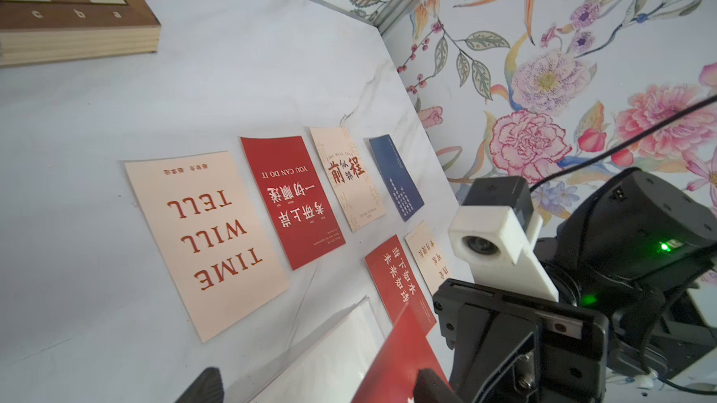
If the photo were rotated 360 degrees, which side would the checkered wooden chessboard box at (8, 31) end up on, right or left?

left

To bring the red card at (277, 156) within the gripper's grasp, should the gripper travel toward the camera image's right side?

no

